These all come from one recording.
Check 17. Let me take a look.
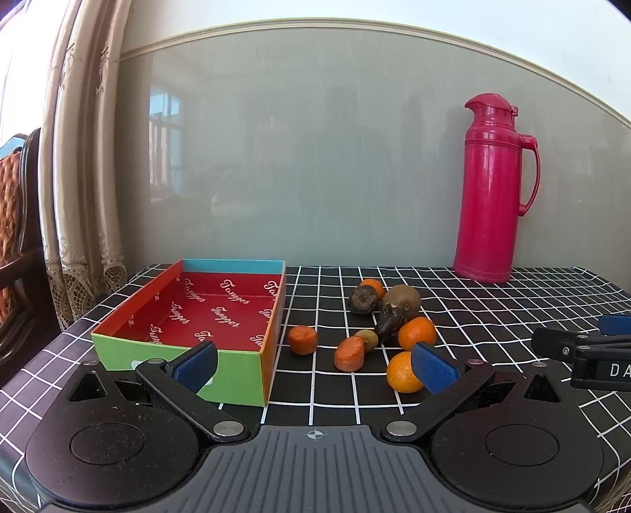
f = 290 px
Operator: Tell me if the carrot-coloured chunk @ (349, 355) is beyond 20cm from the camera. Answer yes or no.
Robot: Yes.
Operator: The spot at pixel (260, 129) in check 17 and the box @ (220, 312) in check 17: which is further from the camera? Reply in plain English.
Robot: Farther: the spot at pixel (260, 129) in check 17
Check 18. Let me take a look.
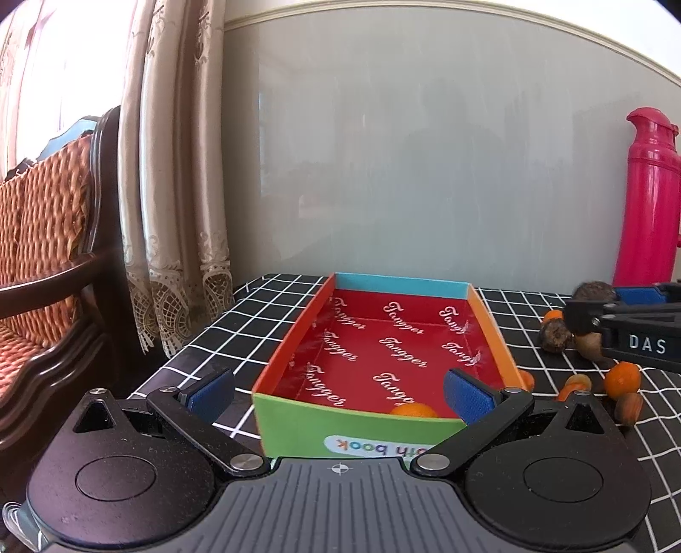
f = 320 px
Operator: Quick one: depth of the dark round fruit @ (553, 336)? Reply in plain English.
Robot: Somewhere near 30cm.
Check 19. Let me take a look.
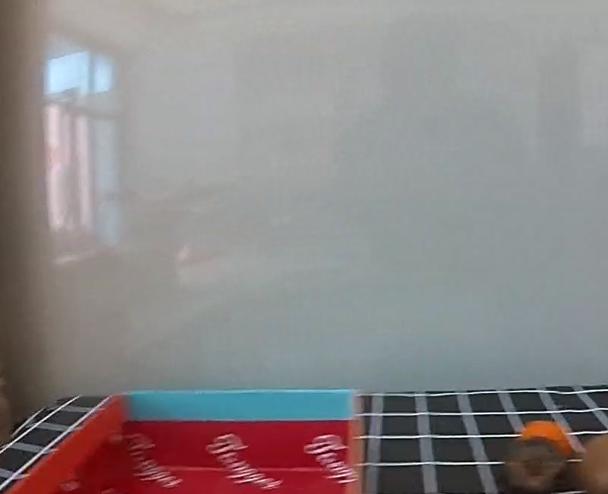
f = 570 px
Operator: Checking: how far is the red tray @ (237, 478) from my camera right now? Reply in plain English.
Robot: Looks like 35cm.
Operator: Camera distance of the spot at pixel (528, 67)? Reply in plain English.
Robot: 51cm from the camera.
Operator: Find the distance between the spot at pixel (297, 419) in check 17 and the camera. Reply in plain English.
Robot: It's roughly 22cm from the lens.
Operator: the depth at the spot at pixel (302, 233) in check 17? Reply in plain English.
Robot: Looks like 61cm.
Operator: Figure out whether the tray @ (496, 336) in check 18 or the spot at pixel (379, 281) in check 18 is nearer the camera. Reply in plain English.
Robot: It looks like the tray @ (496, 336) in check 18 is nearer.
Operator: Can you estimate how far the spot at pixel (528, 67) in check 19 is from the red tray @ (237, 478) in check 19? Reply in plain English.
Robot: Around 45cm, point to point.
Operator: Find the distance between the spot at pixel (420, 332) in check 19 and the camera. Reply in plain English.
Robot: It's roughly 54cm from the lens.
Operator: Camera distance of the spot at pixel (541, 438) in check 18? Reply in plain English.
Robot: I'd estimate 6cm.
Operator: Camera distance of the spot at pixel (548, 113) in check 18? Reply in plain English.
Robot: I'd say 41cm.
